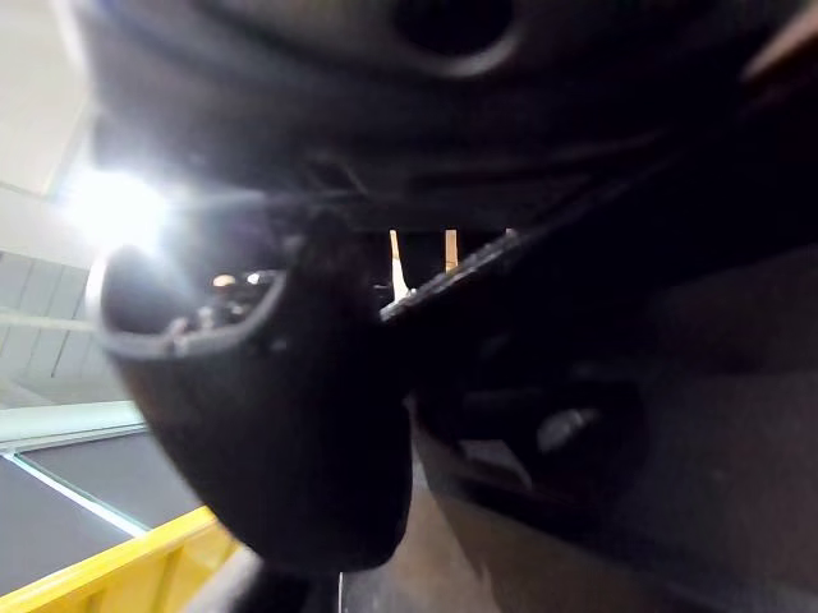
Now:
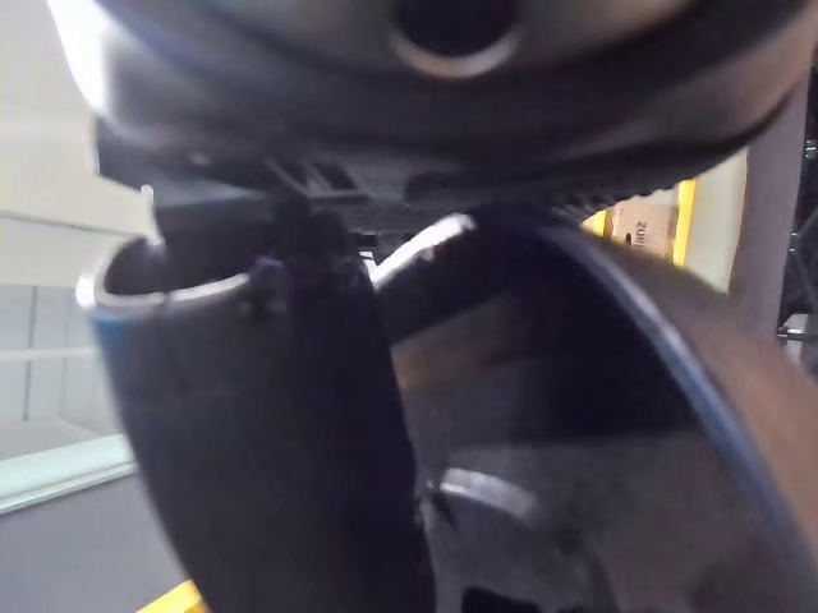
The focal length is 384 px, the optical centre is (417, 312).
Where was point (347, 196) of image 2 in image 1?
on the gripper
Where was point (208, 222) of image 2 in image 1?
moved
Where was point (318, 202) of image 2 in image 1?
on the gripper
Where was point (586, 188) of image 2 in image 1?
on the gripper
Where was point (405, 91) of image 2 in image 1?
on the gripper
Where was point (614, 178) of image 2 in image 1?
on the gripper
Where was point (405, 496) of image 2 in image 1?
on the gripper
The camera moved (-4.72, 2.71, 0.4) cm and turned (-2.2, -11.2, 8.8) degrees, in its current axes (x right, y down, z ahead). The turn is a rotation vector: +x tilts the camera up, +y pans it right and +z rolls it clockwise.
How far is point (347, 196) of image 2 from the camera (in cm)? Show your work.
Same point in image 1: it moves with the camera, so can't triangulate
Estimated depth: about 7.0 cm
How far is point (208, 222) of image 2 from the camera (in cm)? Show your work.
Same point in image 1: it moved, so can't triangulate
Estimated depth: about 6.2 cm
